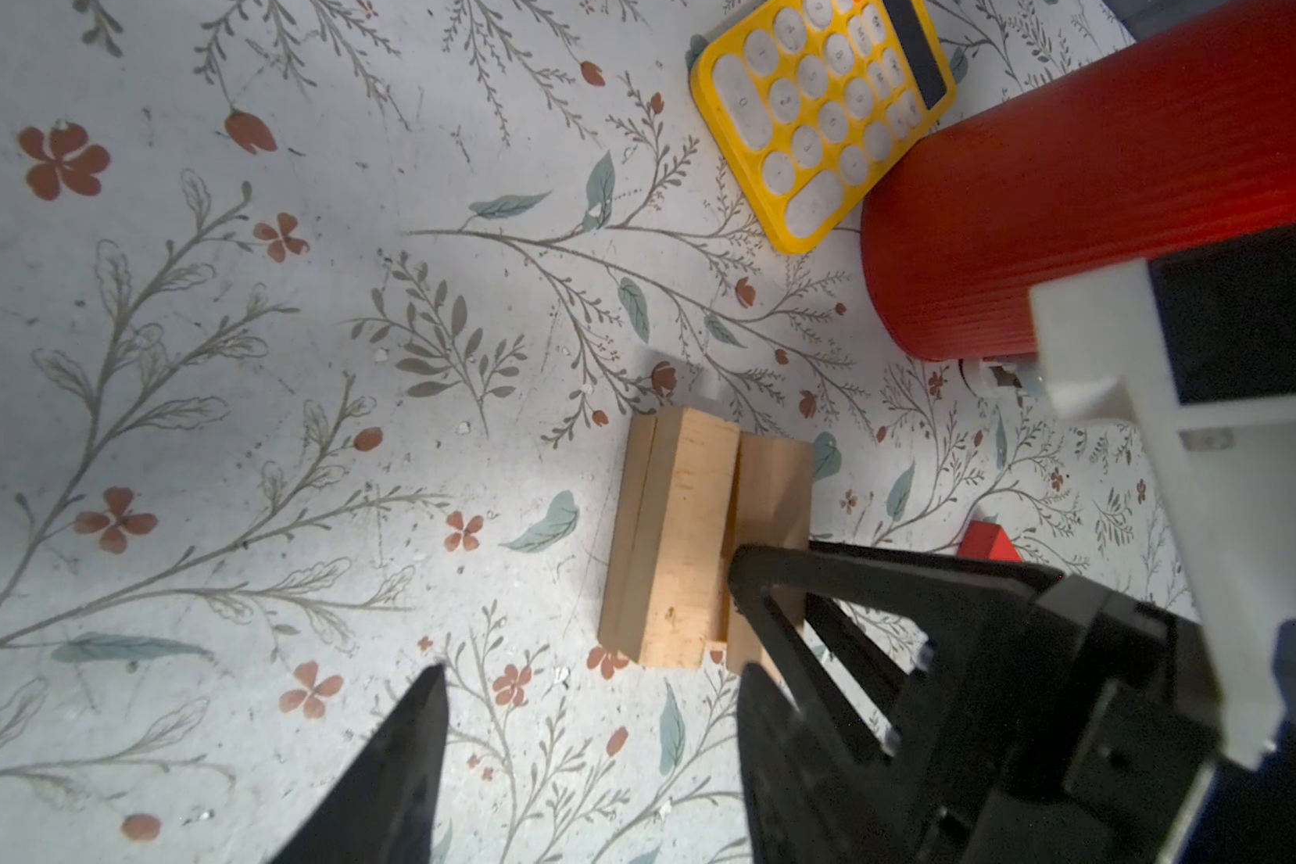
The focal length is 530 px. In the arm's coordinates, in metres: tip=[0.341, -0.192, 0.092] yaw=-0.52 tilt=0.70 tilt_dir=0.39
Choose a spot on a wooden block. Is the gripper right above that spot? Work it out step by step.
Wooden block: pixel (775, 464)
Where the gripper would land: (469, 589)
Error right in the image ~ 0.099 m
Error up in the image ~ 0.035 m
Image right, in the arm's axes = (cos(yaw), sin(yaw)) = (cos(-0.52), sin(-0.52)) = (0.868, -0.497)
Image up, in the arm's axes = (-sin(yaw), cos(yaw)) = (0.497, 0.868)
Move = error right * image right + error up * image up = 0.099 * (0.868, -0.497) + 0.035 * (0.497, 0.868) = (0.103, -0.019) m
New position = tip + move = (0.341, -0.192) + (0.103, -0.019) = (0.444, -0.211) m
Length of the move = sqrt(0.103**2 + (-0.019)**2) = 0.105 m
Lined up (within 0.02 m)? 0.105 >= 0.02, so no
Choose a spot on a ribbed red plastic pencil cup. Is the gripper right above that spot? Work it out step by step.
Ribbed red plastic pencil cup: pixel (1171, 148)
Where the gripper would land: (469, 589)
Error right in the image ~ 0.187 m
Error up in the image ~ 0.126 m
Image right, in the arm's axes = (cos(yaw), sin(yaw)) = (cos(-0.52), sin(-0.52)) = (0.868, -0.497)
Image up, in the arm's axes = (-sin(yaw), cos(yaw)) = (0.497, 0.868)
Move = error right * image right + error up * image up = 0.187 * (0.868, -0.497) + 0.126 * (0.497, 0.868) = (0.225, 0.016) m
New position = tip + move = (0.341, -0.192) + (0.225, 0.016) = (0.566, -0.176) m
Length of the move = sqrt(0.225**2 + 0.016**2) = 0.226 m
Lined up (within 0.02 m)? 0.226 >= 0.02, so no
